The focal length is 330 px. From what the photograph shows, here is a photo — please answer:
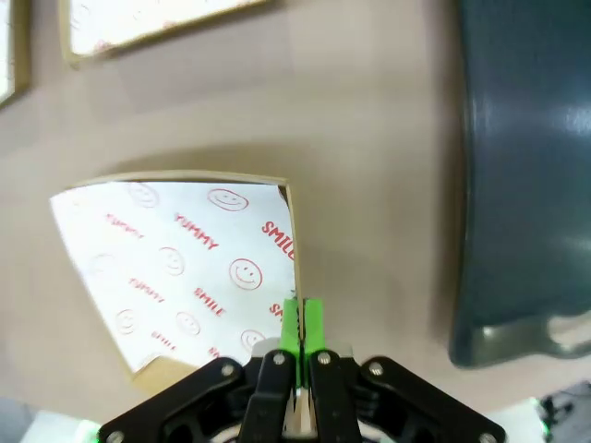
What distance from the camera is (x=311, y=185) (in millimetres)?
189

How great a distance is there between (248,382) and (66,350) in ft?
0.88

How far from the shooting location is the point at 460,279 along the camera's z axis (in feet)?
0.60

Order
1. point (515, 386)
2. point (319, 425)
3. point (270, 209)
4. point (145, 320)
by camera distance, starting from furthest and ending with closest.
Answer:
point (515, 386)
point (145, 320)
point (270, 209)
point (319, 425)

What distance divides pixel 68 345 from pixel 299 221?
0.824 feet

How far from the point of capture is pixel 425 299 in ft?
0.70

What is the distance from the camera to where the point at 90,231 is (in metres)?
0.17

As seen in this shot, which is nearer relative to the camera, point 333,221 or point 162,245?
point 162,245

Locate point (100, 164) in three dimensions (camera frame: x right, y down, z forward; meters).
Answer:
(-0.127, -0.042, 0.188)

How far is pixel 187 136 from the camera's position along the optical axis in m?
0.18

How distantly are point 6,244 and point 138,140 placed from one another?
178mm

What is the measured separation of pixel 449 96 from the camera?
16.5 cm

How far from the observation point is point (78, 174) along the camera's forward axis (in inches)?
7.53

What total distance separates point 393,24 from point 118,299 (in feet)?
0.75

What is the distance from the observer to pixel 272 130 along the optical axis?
0.585 ft

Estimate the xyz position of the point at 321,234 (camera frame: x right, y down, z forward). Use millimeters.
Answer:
(15, 3, 200)

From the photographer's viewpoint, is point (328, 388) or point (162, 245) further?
point (162, 245)

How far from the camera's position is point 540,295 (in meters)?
0.20

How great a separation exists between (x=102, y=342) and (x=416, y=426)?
10.48 inches

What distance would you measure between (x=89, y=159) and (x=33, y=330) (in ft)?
0.67

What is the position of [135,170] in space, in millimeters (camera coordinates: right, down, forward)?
(-100, -37, 189)

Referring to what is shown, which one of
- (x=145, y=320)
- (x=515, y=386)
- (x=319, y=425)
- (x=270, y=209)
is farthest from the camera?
(x=515, y=386)
